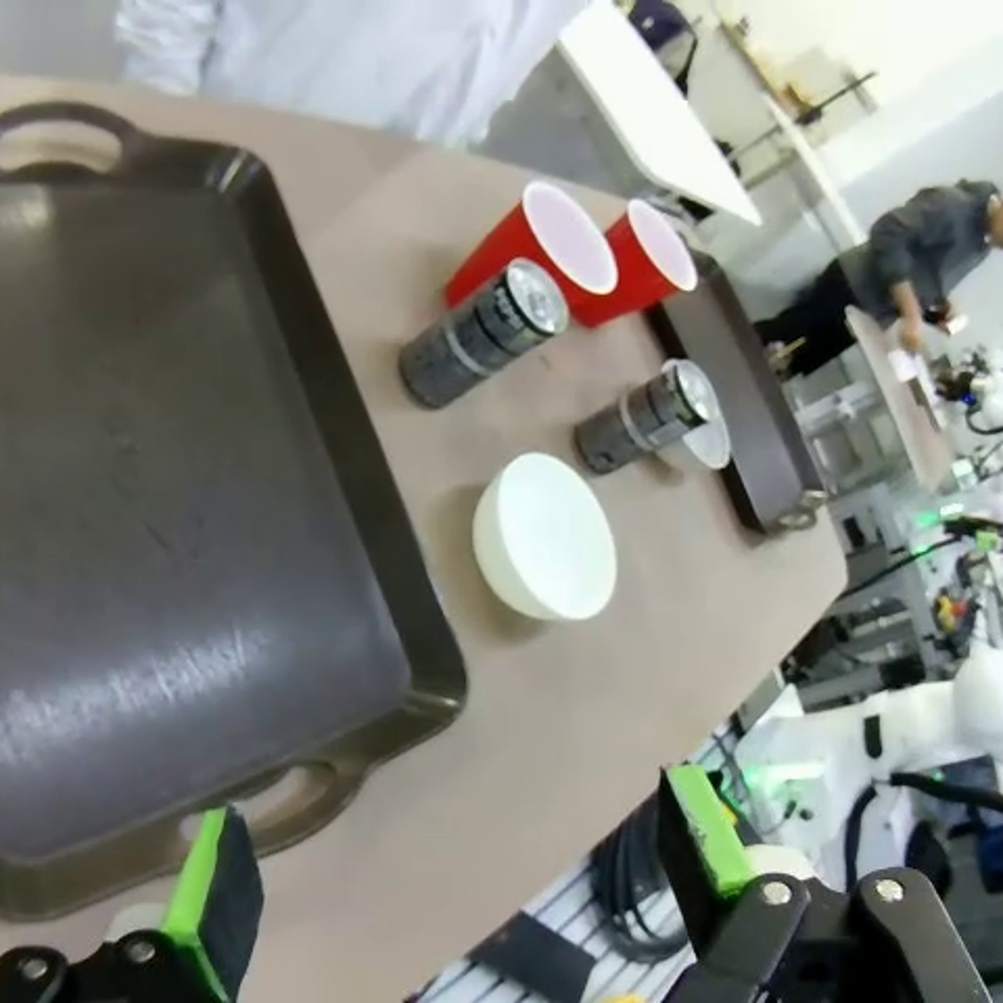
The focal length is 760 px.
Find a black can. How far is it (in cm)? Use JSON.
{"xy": [515, 314], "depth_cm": 43.8}
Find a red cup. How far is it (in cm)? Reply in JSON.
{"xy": [655, 260], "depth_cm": 63.0}
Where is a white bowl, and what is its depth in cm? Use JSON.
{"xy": [542, 531], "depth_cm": 47.3}
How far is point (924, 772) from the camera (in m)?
0.769
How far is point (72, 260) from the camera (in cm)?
37.2
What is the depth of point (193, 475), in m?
0.379
